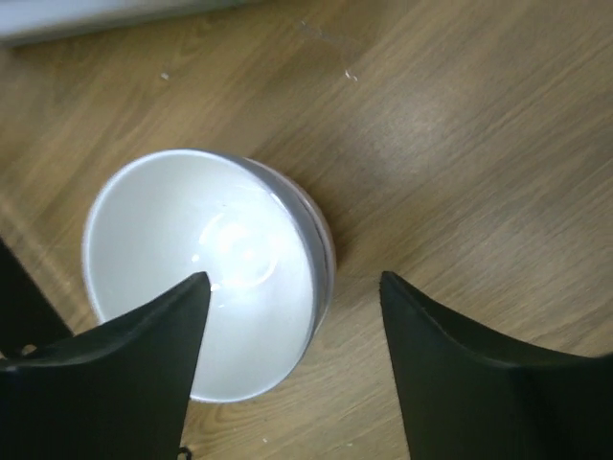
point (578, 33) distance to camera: 192 mm
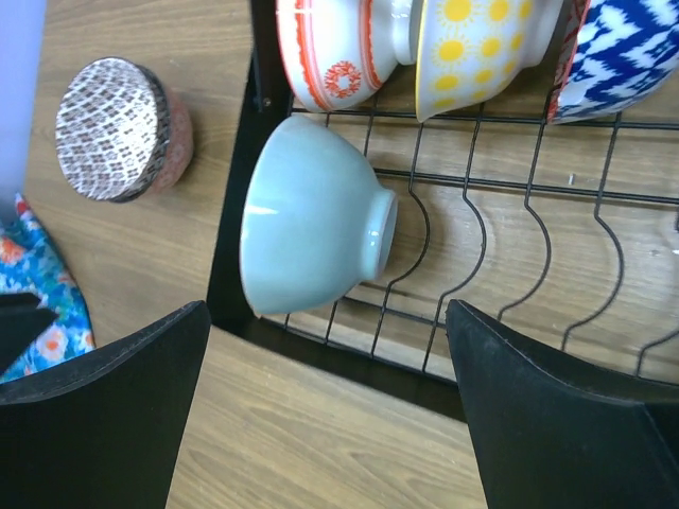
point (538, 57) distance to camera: 198 mm
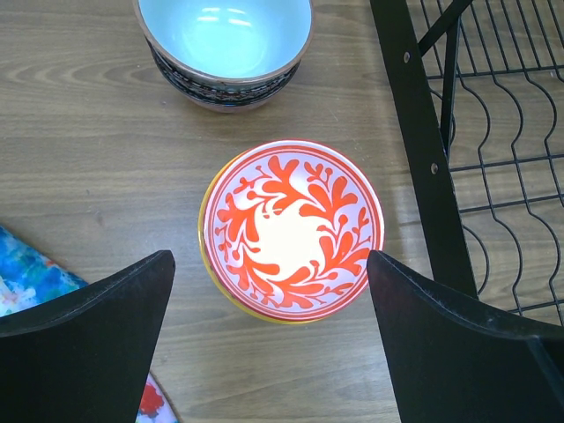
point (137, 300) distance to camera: 114 mm
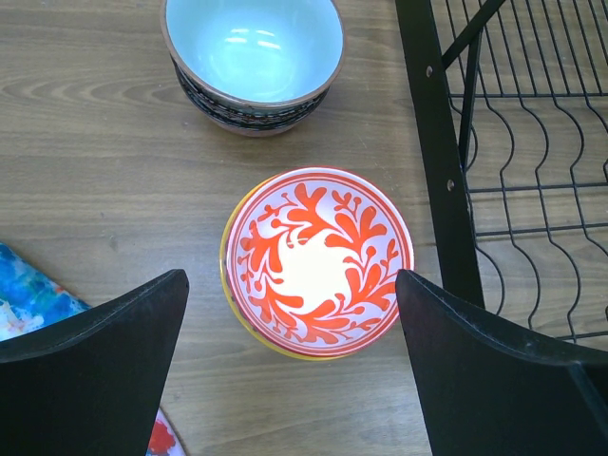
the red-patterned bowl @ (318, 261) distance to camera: 268 mm
